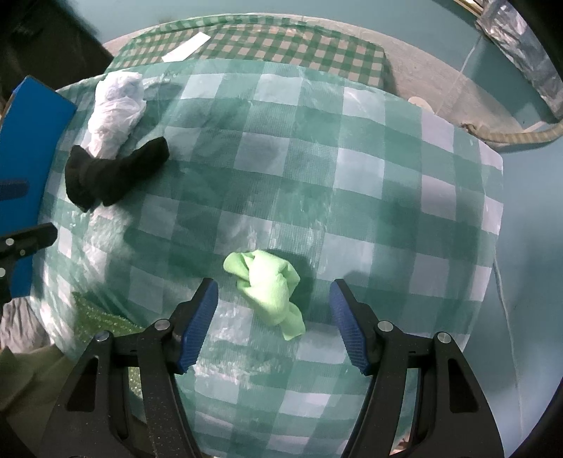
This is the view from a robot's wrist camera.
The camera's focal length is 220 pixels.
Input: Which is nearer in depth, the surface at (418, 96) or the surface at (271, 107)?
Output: the surface at (271, 107)
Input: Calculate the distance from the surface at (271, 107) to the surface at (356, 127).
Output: 0.065 meters
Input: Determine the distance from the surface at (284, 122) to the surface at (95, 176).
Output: 0.147 meters
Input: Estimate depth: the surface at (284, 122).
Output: 0.144 meters
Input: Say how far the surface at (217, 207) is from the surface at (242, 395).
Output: 0.146 meters
